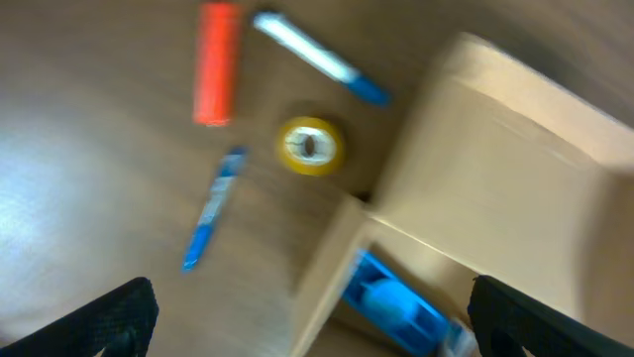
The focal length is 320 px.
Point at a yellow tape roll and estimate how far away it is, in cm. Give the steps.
Pixel: (309, 140)
Edges: (277, 146), (343, 146)
Span in pixels = 343 - 277 = 66 px
True span ≈ 6.4 cm
Depth = focal length * true span / span in pixels = 320 * 6.4 / 66 = 31.0 cm
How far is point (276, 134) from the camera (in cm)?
32.5
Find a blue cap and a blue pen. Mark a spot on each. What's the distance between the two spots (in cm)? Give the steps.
Blue cap: at (364, 88), depth ≈ 30.9 cm
Blue pen: at (232, 165), depth ≈ 32.2 cm
Gap across the image ≈ 14.9 cm
Depth gap = 32.2 - 30.9 = 1.3 cm
Total distance = sqrt(gap across the image^2 + depth gap^2) = sqrt(14.9^2 + 1.3^2) = 15.0 cm
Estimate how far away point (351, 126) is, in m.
0.327
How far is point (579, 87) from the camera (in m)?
0.330
